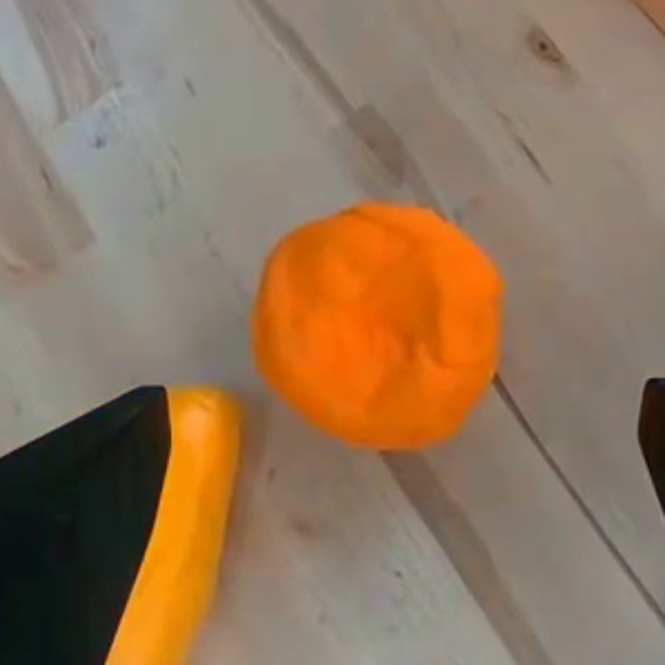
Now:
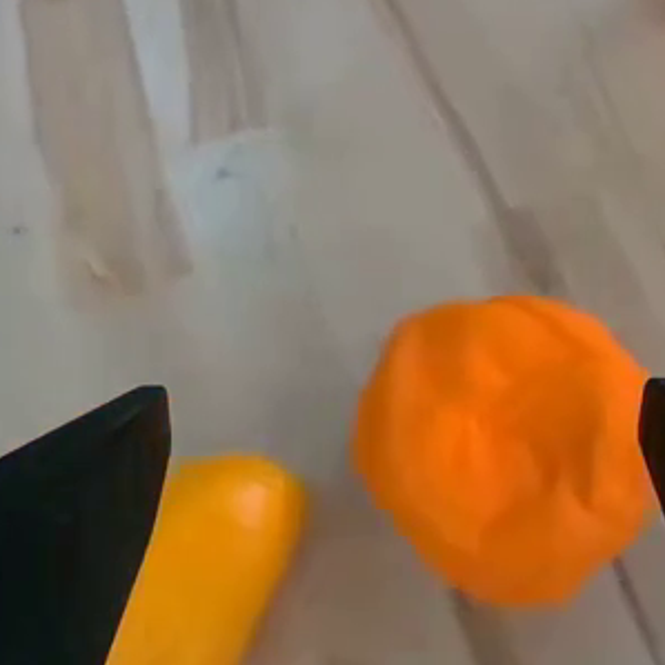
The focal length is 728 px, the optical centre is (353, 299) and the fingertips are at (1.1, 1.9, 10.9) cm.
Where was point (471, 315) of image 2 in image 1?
[324, 233]
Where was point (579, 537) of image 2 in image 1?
[444, 388]
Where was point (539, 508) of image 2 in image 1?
[408, 374]
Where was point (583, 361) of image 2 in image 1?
[421, 250]
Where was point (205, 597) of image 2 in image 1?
[178, 504]
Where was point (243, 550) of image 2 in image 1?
[200, 460]
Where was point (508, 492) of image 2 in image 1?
[381, 368]
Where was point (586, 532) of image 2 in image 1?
[448, 384]
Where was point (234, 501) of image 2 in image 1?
[183, 425]
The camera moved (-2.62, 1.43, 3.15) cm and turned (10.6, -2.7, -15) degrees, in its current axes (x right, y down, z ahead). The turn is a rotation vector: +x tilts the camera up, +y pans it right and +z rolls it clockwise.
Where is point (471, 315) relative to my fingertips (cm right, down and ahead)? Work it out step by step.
Match in image 1: (324, 233)
Lens distortion: small
With the camera's turn undone = (324, 233) rotated by (-10.6, 2.7, 15) degrees = (359, 366)
Disparity in x = 359 - 471 = -112 px
Pixels from centre = 359 - 353 = 6 px
Depth = (focal length * move right - pixels from centre * move ahead) / disparity = (728 * (-2.62) - 6 * 3.15) / (-112) = (-1907.36 - 18.9) / (-112) = -1926.26 / (-112) = 17.2 cm
Right of the camera = (x - centre x) * depth / focal length = (471 - 353) * 17.2 / 728 = 2.8 cm
Down from the camera = (y - centre y) * depth / focal length = (315 - 299) * 17.2 / 728 = 0.4 cm
From the fingertips = (right, down, depth) - fingertips = (2.8, 0.4, 17.2) - (1.1, 1.9, 10.9) = (1.7, -1.5, 6.3) cm
Between the fingers? no
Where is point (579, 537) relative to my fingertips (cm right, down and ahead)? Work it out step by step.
Match in image 1: (444, 388)
Lens distortion: small
With the camera's turn undone = (444, 388) rotated by (-10.6, 2.7, 15) degrees = (438, 556)
Disparity in x = 438 - 579 = -141 px
Pixels from centre = 438 - 353 = 85 px
Depth = (focal length * move right - pixels from centre * move ahead) / disparity = (728 * (-2.62) - 85 * 3.15) / (-141) = (-1907.36 - 267.75) / (-141) = -2175.11 / (-141) = 15.4 cm
Right of the camera = (x - centre x) * depth / focal length = (579 - 353) * 15.4 / 728 = 4.8 cm
Down from the camera = (y - centre y) * depth / focal length = (537 - 299) * 15.4 / 728 = 5.0 cm
From the fingertips = (right, down, depth) - fingertips = (4.8, 5.0, 15.4) - (1.1, 1.9, 10.9) = (3.7, 3.1, 4.5) cm
Between the fingers? no
